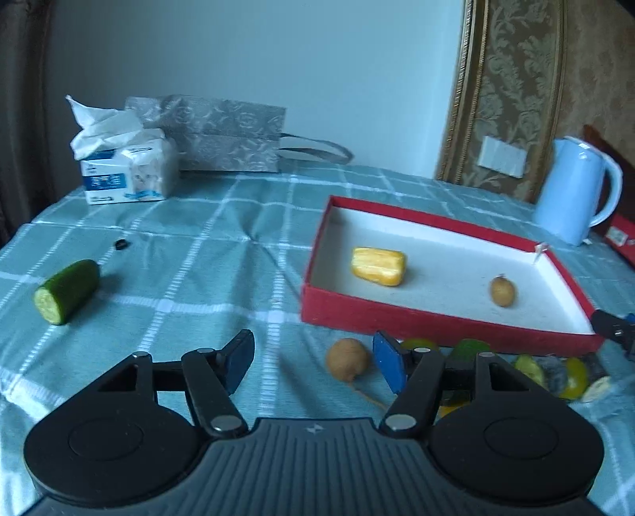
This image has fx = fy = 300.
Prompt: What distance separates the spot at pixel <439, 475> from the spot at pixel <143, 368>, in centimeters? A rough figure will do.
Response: approx. 9 cm

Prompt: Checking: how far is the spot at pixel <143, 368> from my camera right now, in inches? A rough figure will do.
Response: approx. 3 in

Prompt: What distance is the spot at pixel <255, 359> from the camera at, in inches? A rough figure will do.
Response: approx. 7 in

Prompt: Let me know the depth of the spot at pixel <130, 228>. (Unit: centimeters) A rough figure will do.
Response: approx. 29 cm

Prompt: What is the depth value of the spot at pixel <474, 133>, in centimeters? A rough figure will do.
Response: approx. 66 cm

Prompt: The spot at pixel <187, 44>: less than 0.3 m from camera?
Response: no

